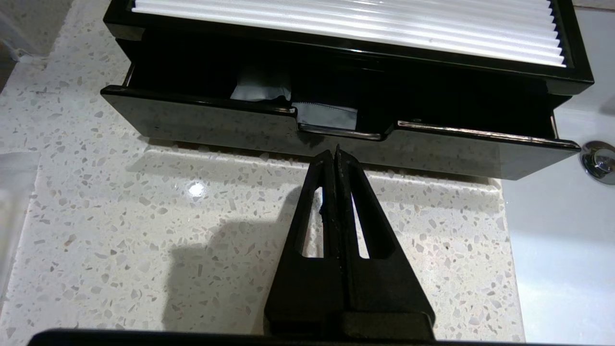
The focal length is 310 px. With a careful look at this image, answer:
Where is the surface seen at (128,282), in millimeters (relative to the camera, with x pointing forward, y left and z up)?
(158, 91, -54)

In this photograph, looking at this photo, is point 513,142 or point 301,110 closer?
point 513,142

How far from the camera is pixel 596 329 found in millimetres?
292

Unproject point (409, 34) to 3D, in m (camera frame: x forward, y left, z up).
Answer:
(0.140, -0.046, 0.064)

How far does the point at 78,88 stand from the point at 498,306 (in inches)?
10.97

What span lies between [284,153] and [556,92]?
0.134m

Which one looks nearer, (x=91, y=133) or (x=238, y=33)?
(x=238, y=33)

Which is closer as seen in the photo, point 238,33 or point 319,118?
point 238,33

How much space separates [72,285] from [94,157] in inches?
2.77

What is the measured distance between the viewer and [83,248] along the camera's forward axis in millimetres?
162

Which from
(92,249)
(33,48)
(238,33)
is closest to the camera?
(238,33)

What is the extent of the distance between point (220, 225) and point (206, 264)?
2.2 centimetres

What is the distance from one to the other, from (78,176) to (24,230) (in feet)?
0.120

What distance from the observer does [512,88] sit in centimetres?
14.3

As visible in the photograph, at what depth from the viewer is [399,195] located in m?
0.185

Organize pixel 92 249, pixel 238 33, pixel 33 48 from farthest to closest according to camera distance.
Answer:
pixel 33 48
pixel 92 249
pixel 238 33

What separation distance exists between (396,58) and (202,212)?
12.6cm

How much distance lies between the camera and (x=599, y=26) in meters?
0.286

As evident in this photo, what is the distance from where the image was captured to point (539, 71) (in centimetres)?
13.6

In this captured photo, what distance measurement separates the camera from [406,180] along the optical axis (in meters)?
0.188

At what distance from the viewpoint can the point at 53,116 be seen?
0.616ft

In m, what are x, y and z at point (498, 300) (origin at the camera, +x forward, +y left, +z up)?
(0.167, -0.103, -0.067)

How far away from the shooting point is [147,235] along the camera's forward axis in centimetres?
16.7
